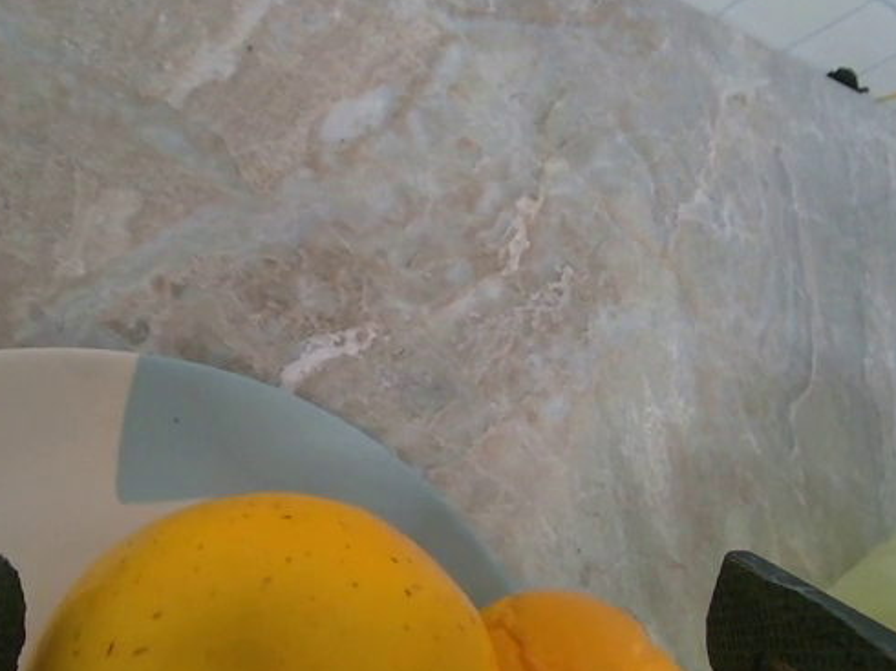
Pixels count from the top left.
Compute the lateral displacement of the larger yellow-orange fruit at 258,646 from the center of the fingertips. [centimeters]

1.3 centimeters to the left to line up with the larger yellow-orange fruit at 258,646.

